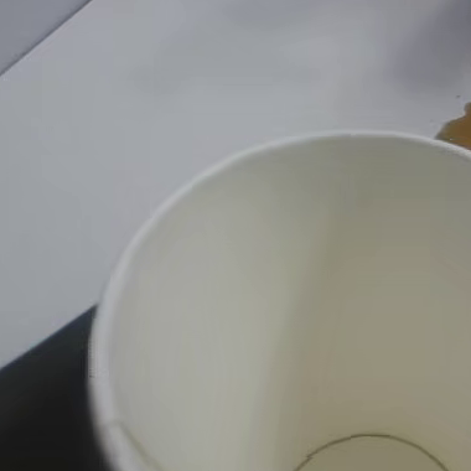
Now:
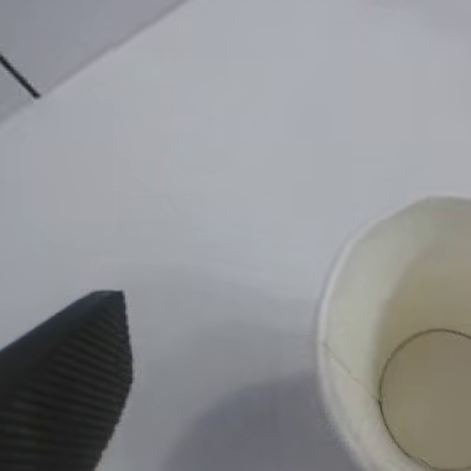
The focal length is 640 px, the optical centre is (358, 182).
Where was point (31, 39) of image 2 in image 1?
out of view
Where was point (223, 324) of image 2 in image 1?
out of view
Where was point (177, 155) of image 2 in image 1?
out of view
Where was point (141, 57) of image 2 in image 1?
out of view
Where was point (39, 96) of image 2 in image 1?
out of view
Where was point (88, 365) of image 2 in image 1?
on the gripper
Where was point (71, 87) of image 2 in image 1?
out of view
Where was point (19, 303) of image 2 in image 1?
out of view
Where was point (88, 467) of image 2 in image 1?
on the gripper
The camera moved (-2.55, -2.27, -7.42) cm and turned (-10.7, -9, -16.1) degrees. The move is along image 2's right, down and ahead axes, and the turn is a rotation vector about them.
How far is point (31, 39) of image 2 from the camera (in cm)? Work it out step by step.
Match in image 1: out of view, so can't triangulate
Estimated depth ≈ 35.1 cm
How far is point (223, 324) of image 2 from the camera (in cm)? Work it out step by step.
Match in image 1: out of view, so can't triangulate
Estimated depth ≈ 32.1 cm
